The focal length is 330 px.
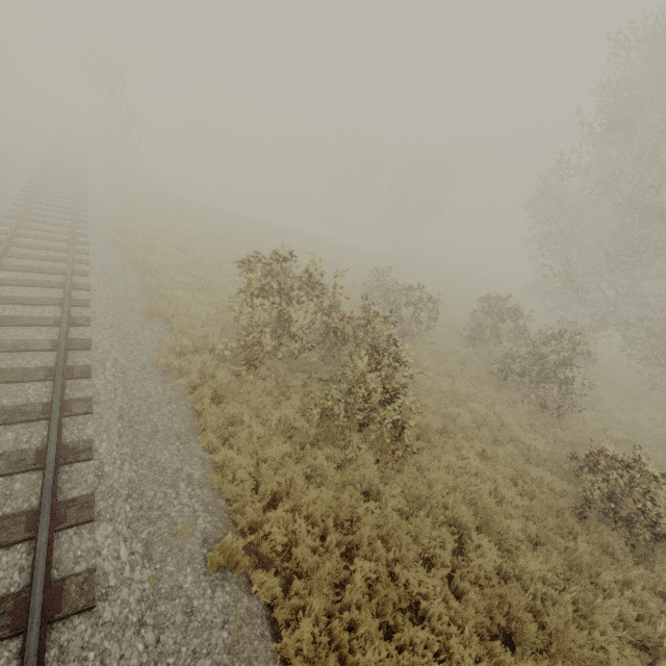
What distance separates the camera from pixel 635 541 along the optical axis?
24.3 ft

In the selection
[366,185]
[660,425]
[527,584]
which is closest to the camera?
[527,584]

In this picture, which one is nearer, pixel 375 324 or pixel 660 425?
pixel 375 324

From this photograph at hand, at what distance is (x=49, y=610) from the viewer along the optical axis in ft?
11.1

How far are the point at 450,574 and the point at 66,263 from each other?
512 inches

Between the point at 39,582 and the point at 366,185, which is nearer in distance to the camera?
the point at 39,582

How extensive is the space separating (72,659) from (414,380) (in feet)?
32.9

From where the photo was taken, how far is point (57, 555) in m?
3.87

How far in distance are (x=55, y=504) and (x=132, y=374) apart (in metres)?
3.23

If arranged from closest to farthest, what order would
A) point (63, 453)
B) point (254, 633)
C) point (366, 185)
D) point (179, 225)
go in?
point (254, 633) < point (63, 453) < point (179, 225) < point (366, 185)

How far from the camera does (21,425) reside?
204 inches

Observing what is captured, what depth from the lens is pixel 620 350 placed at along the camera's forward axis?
17453 millimetres

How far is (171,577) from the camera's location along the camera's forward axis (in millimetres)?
4137

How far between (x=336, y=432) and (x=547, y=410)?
29.2 feet

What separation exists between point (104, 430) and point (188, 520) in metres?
2.17

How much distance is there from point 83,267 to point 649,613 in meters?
15.7

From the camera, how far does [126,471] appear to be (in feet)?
16.7

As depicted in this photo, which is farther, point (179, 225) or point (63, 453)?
point (179, 225)

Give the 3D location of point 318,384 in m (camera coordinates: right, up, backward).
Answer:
(-0.37, -1.35, -8.75)

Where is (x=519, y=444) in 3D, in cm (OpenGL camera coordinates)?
(543, -325, -967)

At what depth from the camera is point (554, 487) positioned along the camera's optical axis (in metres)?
8.10

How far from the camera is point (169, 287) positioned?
476 inches
